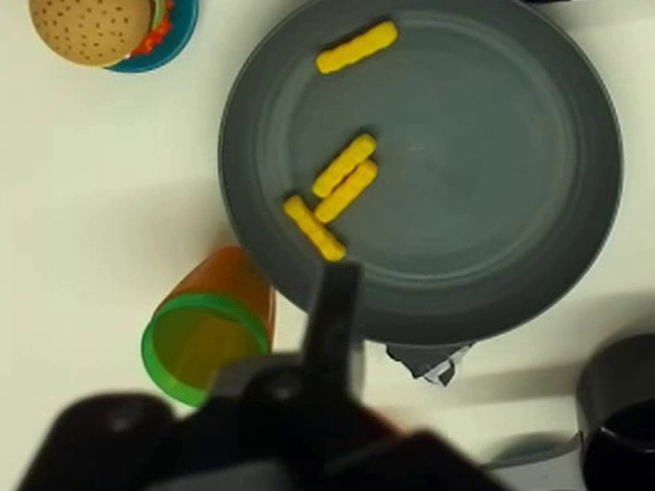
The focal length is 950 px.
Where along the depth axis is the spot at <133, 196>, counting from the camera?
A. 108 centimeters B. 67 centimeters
B
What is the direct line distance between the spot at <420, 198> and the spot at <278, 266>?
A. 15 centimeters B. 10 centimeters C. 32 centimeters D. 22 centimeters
B
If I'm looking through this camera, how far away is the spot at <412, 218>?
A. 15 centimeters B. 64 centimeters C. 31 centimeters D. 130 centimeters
B
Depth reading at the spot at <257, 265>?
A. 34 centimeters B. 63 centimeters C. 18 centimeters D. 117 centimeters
B
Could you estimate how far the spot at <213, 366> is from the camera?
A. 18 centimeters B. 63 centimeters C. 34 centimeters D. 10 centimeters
B
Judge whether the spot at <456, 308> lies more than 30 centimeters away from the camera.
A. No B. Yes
B
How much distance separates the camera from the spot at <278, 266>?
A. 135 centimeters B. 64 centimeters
B
